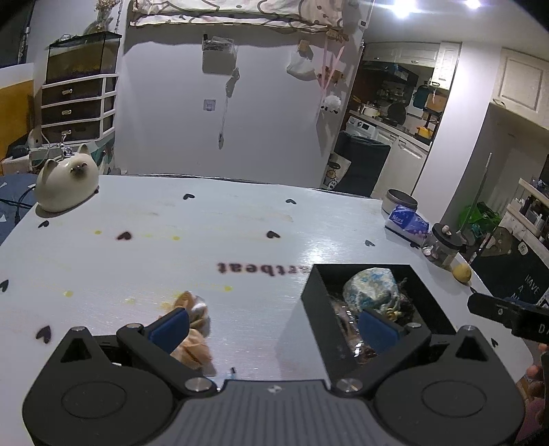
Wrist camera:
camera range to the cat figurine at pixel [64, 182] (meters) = 0.40
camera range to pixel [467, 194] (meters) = 1.54
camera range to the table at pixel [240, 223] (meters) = 0.53
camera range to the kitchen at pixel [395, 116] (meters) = 2.60
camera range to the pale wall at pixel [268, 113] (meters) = 1.12
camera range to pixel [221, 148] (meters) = 1.19
